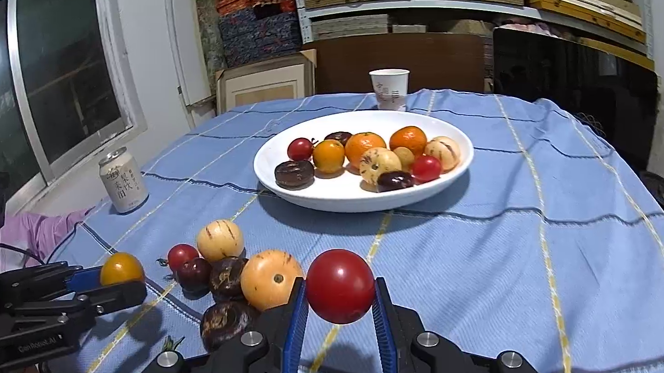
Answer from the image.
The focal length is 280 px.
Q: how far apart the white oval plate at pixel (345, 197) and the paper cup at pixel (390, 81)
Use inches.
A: My estimate is 13.2 in.
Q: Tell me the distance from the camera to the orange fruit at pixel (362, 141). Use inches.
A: About 11.9 in.
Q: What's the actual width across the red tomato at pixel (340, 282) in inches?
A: I'd put it at 1.1 in.
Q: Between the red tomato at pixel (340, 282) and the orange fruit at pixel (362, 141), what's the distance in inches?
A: About 8.8 in.
